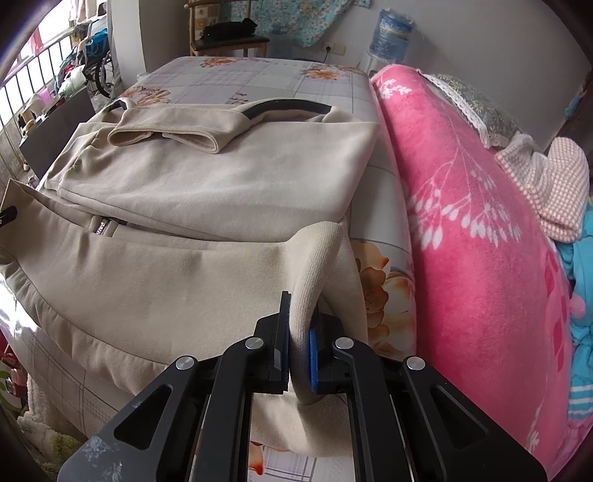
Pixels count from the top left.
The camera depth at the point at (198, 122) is 20.9 cm.
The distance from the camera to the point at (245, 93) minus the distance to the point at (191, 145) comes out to 10.3 cm.
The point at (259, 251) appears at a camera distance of 15.2 cm.
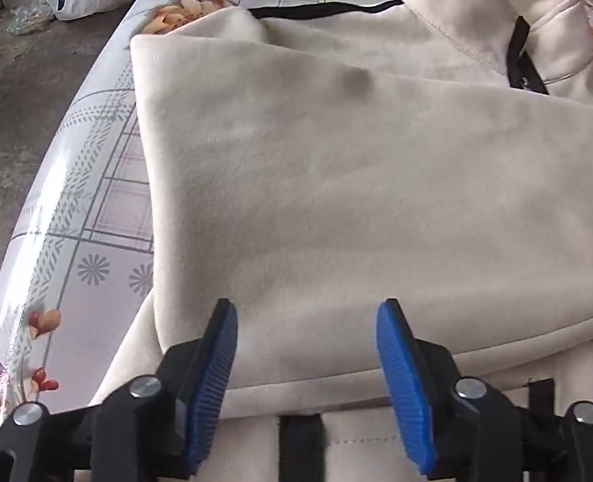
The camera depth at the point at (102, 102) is 20.2 cm.
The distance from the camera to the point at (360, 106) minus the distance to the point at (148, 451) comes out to 13.9 cm.
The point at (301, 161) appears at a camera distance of 17.3 cm.
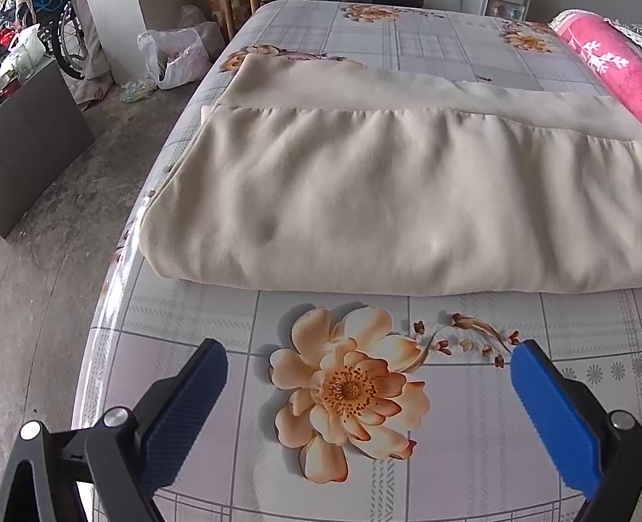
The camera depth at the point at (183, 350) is 21.3 cm.
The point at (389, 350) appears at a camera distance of 20.5 cm.
